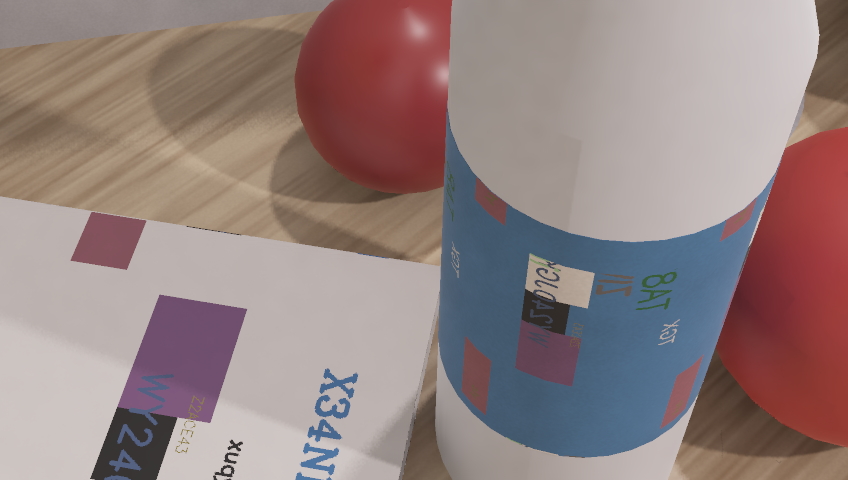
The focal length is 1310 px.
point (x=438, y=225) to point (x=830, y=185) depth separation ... 7.7 centimeters
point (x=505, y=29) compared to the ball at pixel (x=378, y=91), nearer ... point (x=505, y=29)
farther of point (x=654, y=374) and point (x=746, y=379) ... point (x=746, y=379)
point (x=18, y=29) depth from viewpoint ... 39.7 centimeters
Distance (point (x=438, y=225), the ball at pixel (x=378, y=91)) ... 5.2 centimeters
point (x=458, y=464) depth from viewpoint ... 30.6 centimeters
